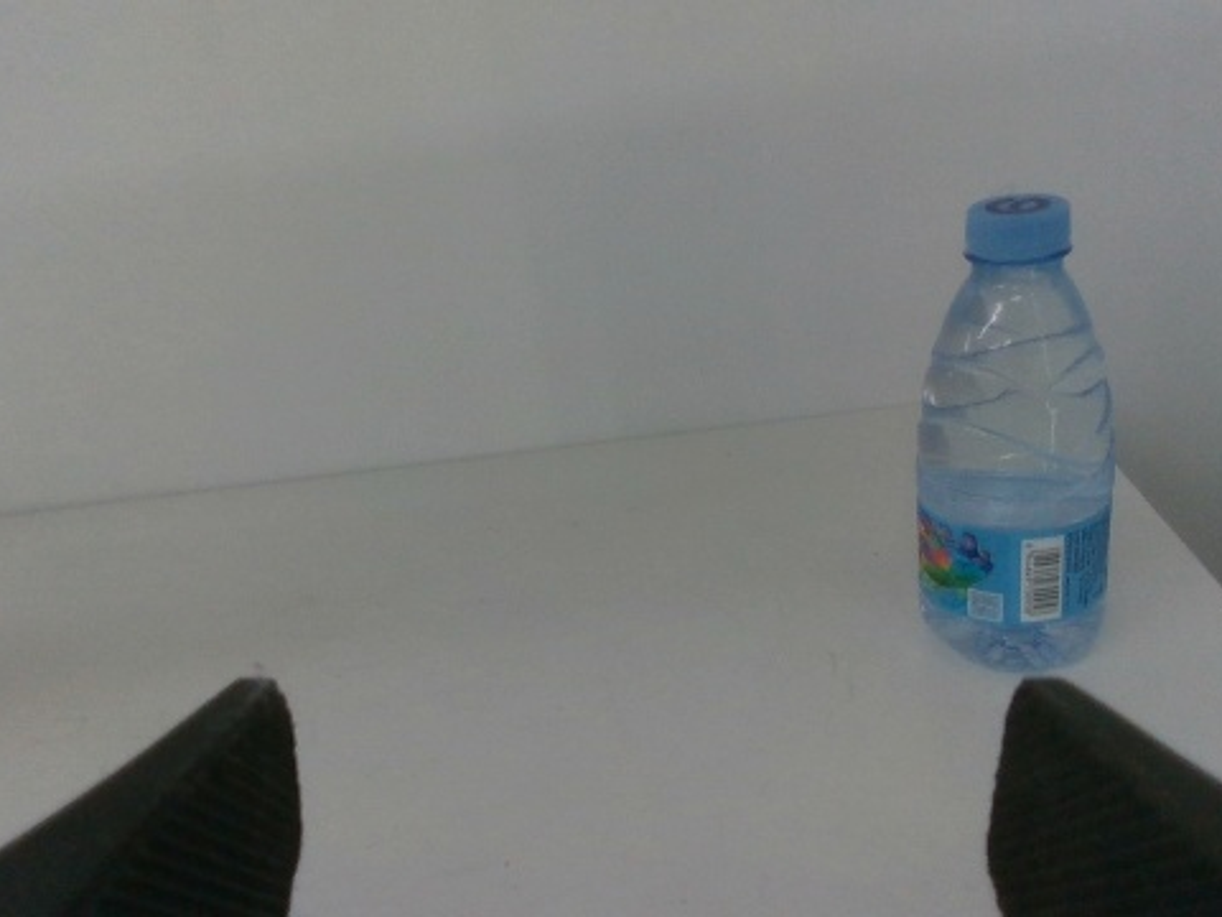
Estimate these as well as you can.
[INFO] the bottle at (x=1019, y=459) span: 16 centimetres
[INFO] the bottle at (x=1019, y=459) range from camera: 38 centimetres
